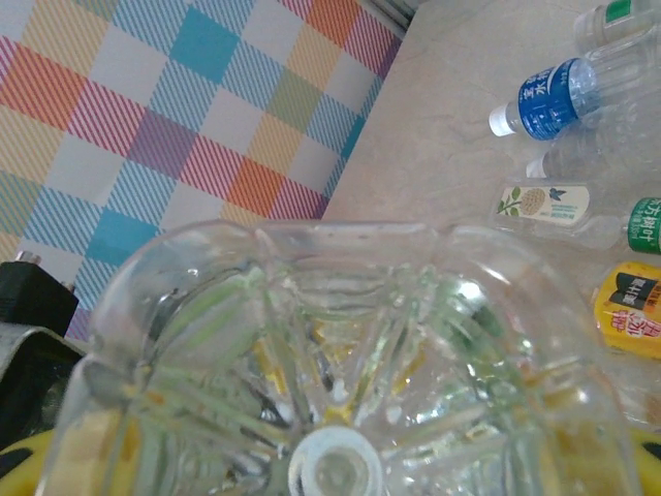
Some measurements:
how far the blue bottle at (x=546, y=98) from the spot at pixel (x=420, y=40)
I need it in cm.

approx 39.2 centimeters

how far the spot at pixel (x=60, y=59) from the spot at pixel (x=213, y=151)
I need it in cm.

approx 24.5 centimeters

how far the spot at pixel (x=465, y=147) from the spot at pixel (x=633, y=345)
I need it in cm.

approx 31.7 centimeters

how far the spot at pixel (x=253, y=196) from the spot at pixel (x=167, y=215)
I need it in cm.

approx 15.4 centimeters

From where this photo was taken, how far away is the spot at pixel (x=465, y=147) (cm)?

Around 50.9 centimeters.

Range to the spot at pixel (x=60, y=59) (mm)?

That's 573 millimeters.

